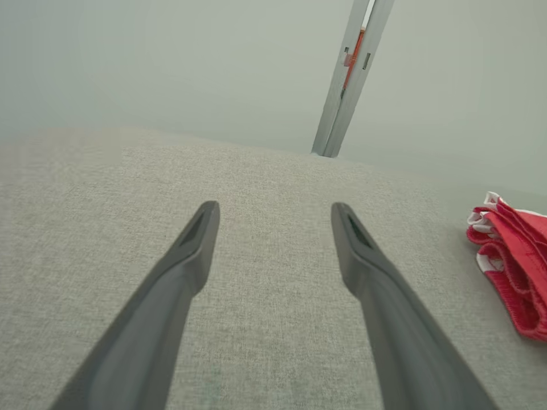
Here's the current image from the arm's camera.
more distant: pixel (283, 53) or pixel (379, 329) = pixel (283, 53)
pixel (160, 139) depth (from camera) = 37.9 centimeters
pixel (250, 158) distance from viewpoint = 38.0 centimeters
